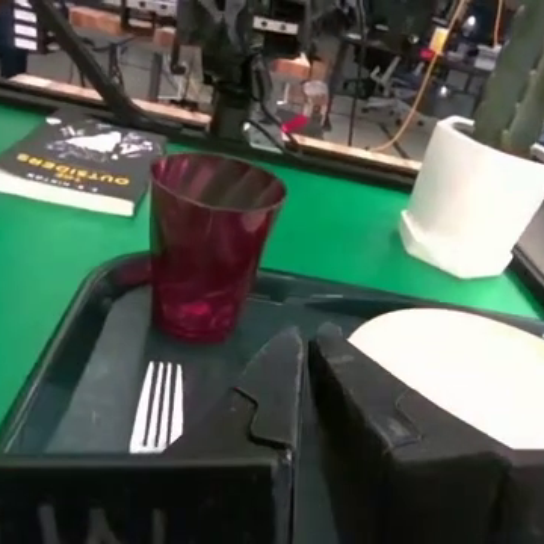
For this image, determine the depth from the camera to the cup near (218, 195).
0.358 m

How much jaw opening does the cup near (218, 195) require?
0.073 m

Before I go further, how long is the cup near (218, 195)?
0.131 m

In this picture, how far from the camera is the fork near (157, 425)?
0.288 m

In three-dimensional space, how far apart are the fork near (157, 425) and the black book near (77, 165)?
0.346 m

